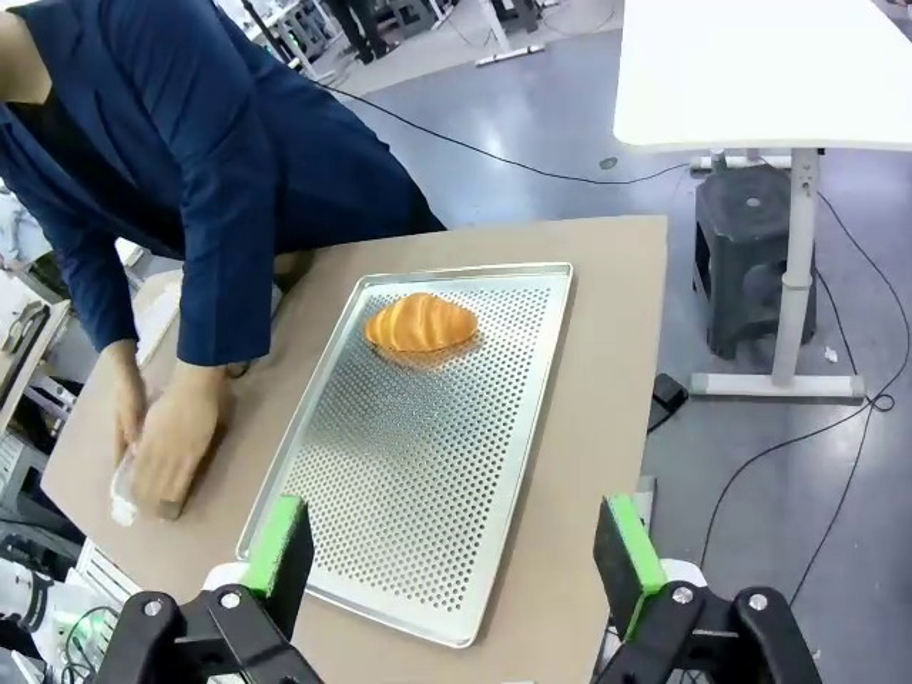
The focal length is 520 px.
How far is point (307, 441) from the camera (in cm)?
58.8
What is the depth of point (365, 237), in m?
0.83
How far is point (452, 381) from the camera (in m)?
0.55
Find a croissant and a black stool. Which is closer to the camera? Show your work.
Croissant: pixel (416, 322), depth ~ 55.9 cm
Black stool: pixel (748, 257), depth ~ 106.3 cm
Compare the depths: 55.9 < 106.3
Closer to the camera: croissant
